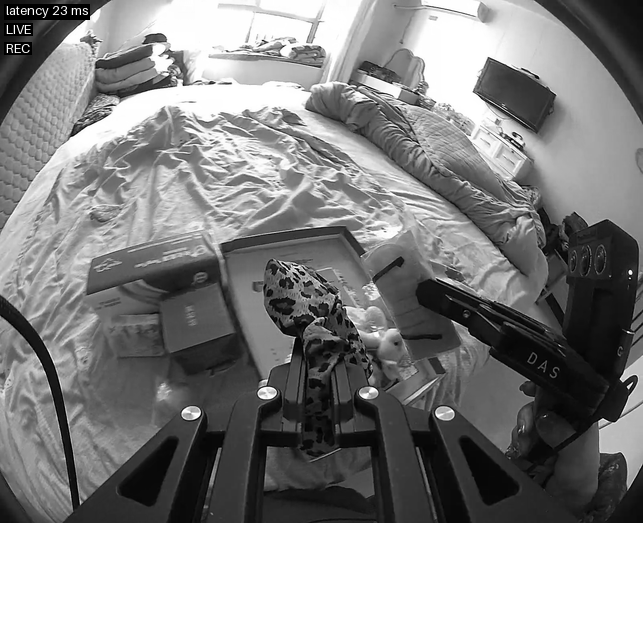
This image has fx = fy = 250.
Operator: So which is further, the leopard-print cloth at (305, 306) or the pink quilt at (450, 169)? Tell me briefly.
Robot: The pink quilt is further.
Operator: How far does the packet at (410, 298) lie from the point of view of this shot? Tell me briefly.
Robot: Estimated at 166 mm.
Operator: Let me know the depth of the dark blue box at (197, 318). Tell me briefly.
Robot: 234 mm, roughly.
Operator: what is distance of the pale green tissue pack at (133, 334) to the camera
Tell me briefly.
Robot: Maybe 212 mm.
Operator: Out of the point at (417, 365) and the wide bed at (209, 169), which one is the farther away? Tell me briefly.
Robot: My answer is the wide bed at (209, 169).
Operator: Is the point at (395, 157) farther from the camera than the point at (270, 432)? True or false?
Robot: true
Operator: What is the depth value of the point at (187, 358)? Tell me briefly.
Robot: Maybe 226 mm.
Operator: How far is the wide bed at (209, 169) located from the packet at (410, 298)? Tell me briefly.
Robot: The distance is about 523 mm.
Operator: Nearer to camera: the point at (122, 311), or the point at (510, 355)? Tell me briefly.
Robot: Pretty sure it's the point at (510, 355).
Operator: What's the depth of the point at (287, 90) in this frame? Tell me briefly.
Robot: About 1274 mm from the camera.
